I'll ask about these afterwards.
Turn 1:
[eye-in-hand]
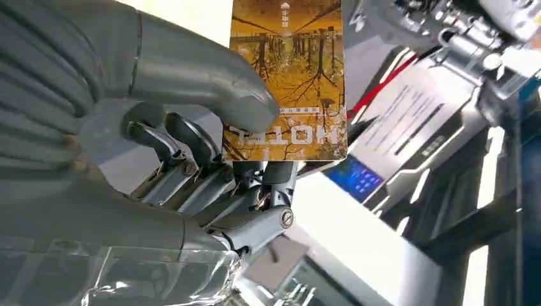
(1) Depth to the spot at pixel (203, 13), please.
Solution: about 0.47 m
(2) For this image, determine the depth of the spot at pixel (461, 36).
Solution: about 1.71 m
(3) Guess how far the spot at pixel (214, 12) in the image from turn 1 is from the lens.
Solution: about 0.49 m
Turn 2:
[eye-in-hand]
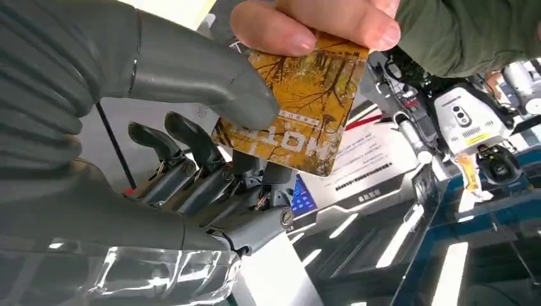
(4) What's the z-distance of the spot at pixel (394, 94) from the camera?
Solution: about 1.91 m
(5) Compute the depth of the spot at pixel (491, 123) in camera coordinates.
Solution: about 1.60 m
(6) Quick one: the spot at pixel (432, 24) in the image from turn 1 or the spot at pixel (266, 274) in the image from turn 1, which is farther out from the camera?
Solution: the spot at pixel (432, 24) in the image from turn 1
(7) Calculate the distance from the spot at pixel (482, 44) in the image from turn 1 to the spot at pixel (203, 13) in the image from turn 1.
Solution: about 1.89 m
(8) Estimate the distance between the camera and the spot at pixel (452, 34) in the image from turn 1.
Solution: about 1.73 m
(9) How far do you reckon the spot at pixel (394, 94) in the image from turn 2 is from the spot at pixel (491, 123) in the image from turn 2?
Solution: about 0.58 m
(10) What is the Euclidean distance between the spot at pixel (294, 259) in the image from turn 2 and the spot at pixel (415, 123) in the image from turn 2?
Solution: about 2.45 m
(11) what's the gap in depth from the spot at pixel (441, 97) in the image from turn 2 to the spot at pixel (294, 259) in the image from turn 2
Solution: about 1.90 m
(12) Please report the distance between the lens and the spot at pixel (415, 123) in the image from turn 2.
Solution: about 1.82 m
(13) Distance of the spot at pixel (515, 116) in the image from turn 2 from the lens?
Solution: about 1.58 m
